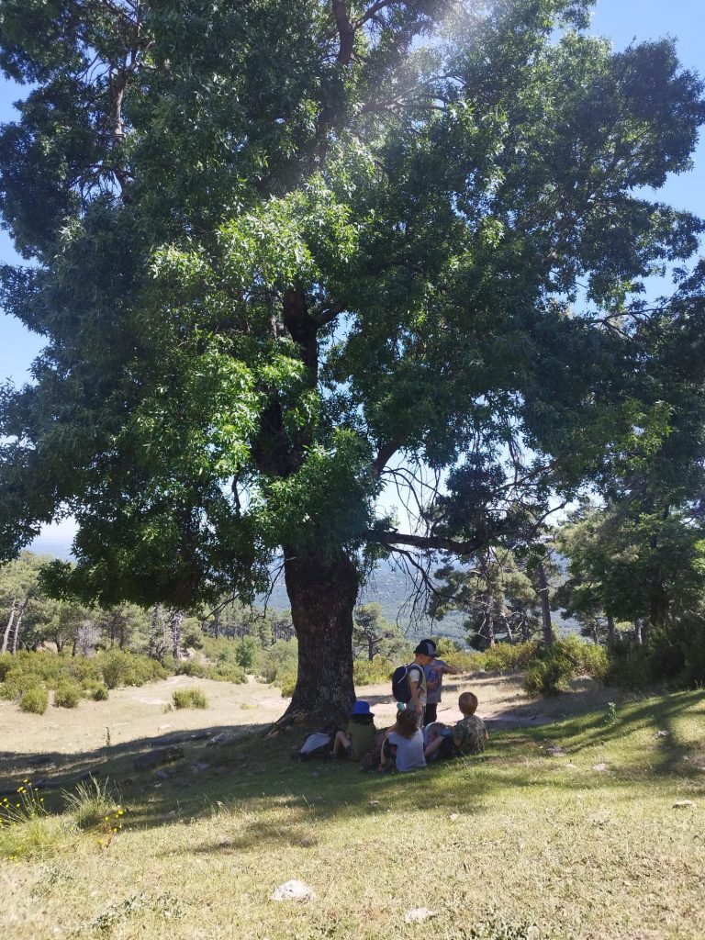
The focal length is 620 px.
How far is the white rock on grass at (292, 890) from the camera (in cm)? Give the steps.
Edge pixels: (271, 895), (313, 893)
Real size ~ 25.3 cm
Size in the image = sqrt((313 - 271)**2 + (895 - 893)**2) = 42 px
Distance from the camera = focal length * real size / size in the image = 620 * 25.3 / 42 = 373.5 cm
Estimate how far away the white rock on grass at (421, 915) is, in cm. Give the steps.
Edge pixels: (404, 916), (435, 914)
Real size ~ 16.3 cm
Size in the image = sqrt((435 - 404)**2 + (916 - 914)**2) = 31 px
Distance from the camera = focal length * real size / size in the image = 620 * 16.3 / 31 = 326.0 cm
